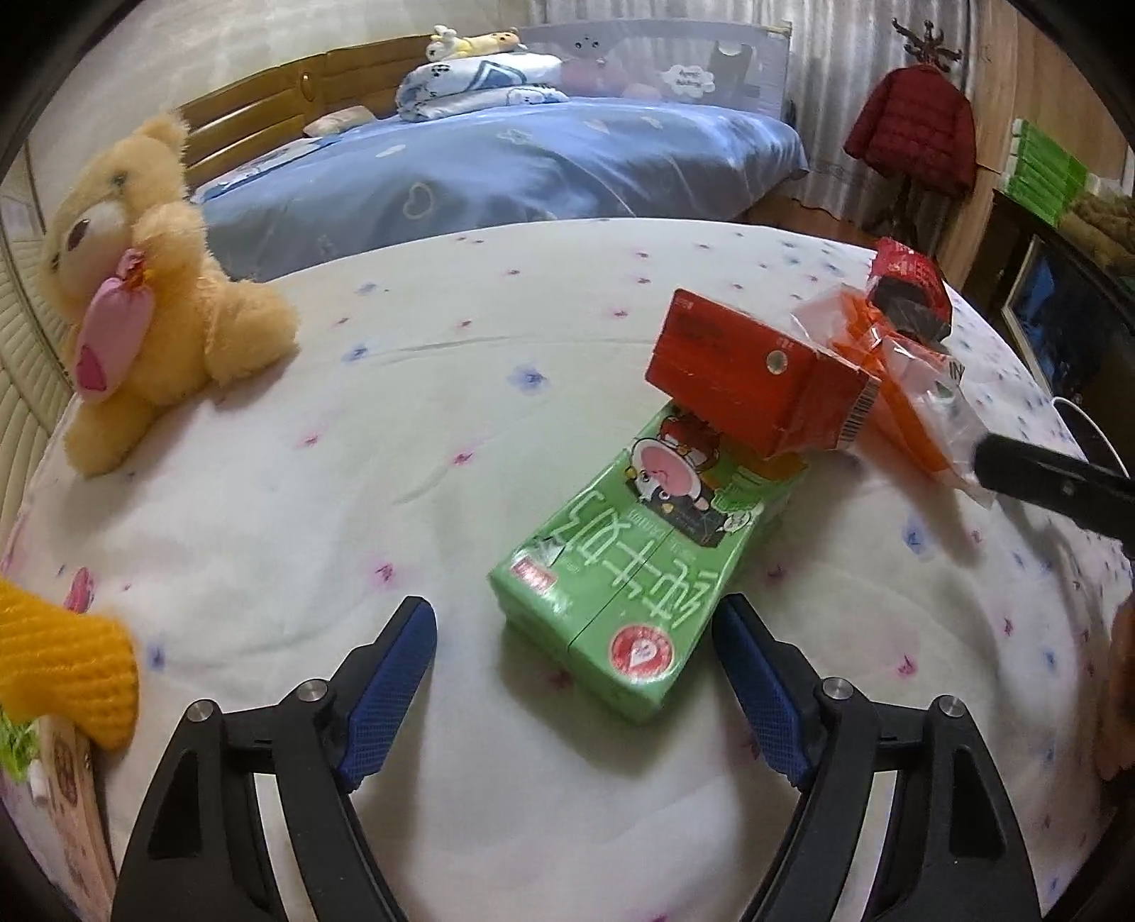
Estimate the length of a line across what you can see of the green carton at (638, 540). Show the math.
True size ≈ 4.6 cm
Endpoints: (571, 499), (725, 593)
Apparent size = sqrt((725 - 571)^2 + (593 - 499)^2) = 180 px
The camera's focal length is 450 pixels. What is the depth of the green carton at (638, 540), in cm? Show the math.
Distance from the camera = focal length * true size / apparent size = 450 * 4.6 / 180 = 11.5 cm
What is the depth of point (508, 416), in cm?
18.2
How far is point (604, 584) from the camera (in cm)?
10.3
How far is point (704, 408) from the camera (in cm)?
11.6
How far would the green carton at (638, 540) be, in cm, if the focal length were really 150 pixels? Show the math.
Distance from the camera = focal length * true size / apparent size = 150 * 4.6 / 180 = 3.8 cm
